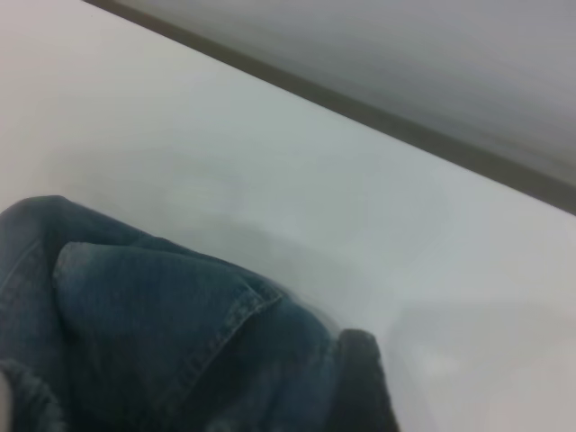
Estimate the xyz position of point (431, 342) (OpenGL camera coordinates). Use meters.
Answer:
(0.100, -0.082, -0.371)

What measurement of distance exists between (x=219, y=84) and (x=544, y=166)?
272 mm

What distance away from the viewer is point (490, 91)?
41.4cm

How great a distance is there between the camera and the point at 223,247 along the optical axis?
0.414 metres

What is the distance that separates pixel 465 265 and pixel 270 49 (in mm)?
259

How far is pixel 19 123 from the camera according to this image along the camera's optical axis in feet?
1.555

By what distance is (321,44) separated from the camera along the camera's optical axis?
0.464 meters

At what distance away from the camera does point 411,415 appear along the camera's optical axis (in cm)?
35.9

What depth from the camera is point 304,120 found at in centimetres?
43.8

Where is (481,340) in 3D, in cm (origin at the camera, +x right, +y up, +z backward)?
(13.2, -8.0, -36.8)

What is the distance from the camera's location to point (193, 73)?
1.525 feet

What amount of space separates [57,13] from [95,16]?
0.126 ft

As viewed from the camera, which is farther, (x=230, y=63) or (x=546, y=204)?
(x=230, y=63)

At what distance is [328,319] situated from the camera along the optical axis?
0.387m

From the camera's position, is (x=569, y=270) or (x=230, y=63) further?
(x=230, y=63)

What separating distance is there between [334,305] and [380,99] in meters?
0.190

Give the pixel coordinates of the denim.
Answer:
[163, 332]
